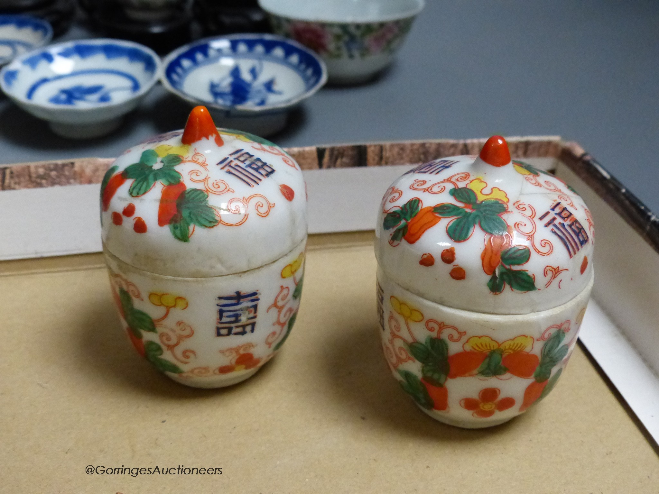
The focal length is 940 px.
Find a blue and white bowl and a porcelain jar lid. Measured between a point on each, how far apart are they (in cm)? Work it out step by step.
Blue and white bowl: pixel (245, 79), depth ≈ 47.2 cm
Porcelain jar lid: pixel (486, 234), depth ≈ 28.3 cm
Gap across the image ≈ 12.1 cm
Depth gap = 47.2 - 28.3 = 18.9 cm
Total distance = √(gap across the image² + depth gap²) = √(12.1² + 18.9²) = 22.4 cm
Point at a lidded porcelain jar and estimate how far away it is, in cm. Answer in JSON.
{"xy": [480, 284], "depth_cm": 28.2}
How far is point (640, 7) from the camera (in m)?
0.56
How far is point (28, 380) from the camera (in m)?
0.35
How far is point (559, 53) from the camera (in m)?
0.53
